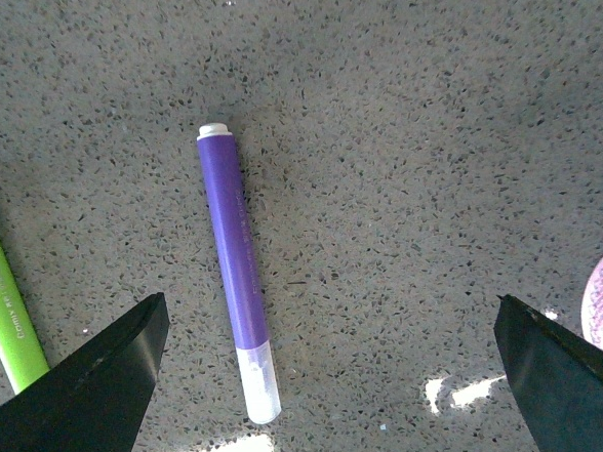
Query: Distance from camera: which is greater, the surface at (104,352) or the surface at (300,37)? Answer in JSON.
Result: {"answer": "surface at (300,37)"}
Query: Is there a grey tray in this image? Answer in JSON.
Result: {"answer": false}
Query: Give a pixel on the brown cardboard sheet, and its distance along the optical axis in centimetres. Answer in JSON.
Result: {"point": null, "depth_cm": null}
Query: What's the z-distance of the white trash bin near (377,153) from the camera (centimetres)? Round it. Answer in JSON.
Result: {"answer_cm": null}
Query: Give a pixel on the purple pen, and its distance along the optical axis in centimetres. Answer in JSON.
Result: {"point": [234, 259], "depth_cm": 17}
Query: what depth is the surface at (207,35) at
Answer in centimetres. Round it. Answer in JSON.
Result: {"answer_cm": 17}
